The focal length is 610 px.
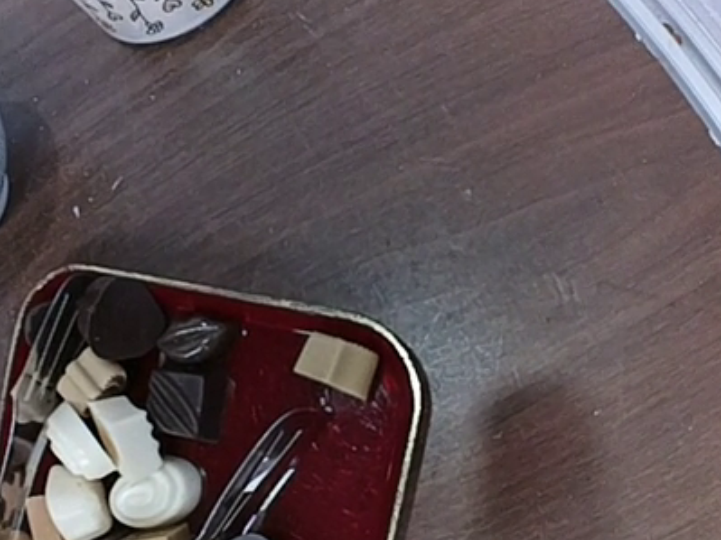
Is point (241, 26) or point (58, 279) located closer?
point (58, 279)

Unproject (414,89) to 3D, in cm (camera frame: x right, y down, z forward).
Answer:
(2.2, -7.3, 23.9)

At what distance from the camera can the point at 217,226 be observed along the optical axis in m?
0.241

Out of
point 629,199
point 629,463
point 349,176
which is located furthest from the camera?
point 349,176

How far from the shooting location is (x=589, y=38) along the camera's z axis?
0.231 metres

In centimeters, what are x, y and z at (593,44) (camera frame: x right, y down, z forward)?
(9.6, -9.4, 23.1)

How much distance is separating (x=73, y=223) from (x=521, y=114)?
0.197 m

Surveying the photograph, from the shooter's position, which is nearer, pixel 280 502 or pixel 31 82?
pixel 280 502

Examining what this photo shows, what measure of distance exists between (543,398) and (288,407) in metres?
0.091

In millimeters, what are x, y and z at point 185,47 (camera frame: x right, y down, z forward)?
(-81, -104, 265)

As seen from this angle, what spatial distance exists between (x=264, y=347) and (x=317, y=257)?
39 mm

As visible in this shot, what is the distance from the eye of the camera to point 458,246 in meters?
0.222

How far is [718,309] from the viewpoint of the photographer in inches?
7.86

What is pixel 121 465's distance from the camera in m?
0.202

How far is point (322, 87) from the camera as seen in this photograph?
0.810ft

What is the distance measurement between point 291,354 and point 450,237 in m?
0.072

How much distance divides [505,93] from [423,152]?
4.1 cm

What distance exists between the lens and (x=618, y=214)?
0.702 feet

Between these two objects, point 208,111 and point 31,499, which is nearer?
point 31,499

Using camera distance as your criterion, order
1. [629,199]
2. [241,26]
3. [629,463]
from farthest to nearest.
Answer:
[241,26], [629,199], [629,463]

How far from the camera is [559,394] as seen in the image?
20.4 centimetres

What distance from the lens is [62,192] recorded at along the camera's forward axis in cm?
26.1

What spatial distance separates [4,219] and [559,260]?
0.251m
